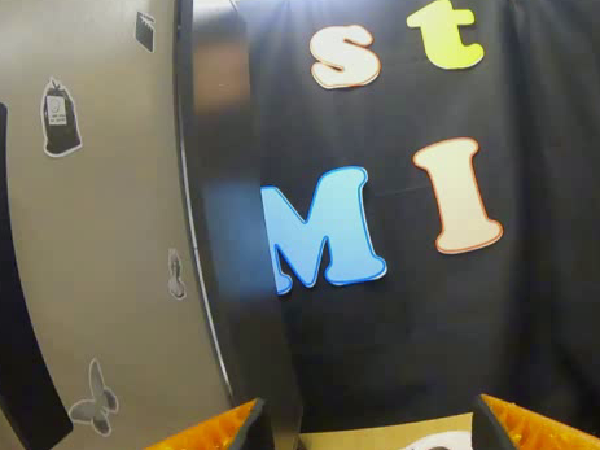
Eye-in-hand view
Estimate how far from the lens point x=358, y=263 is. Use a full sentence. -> In this image, the depth of point x=358, y=263 is roughly 96.0cm.
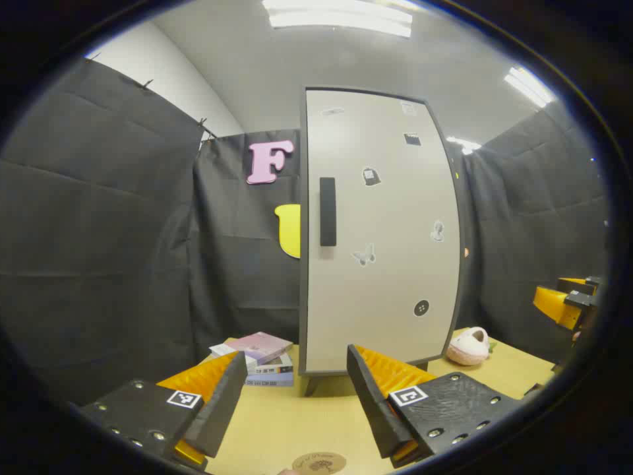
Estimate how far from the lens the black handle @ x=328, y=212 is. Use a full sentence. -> In this image, the depth of the black handle @ x=328, y=212 is roughly 41.3cm.
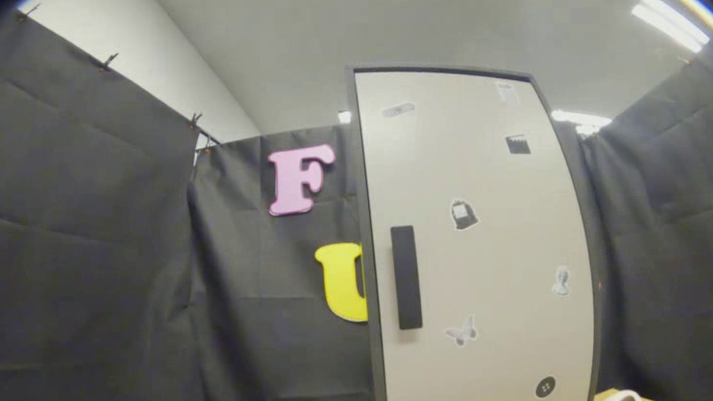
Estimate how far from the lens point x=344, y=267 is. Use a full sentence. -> In this image, the depth of point x=344, y=267 is roughly 106.8cm.
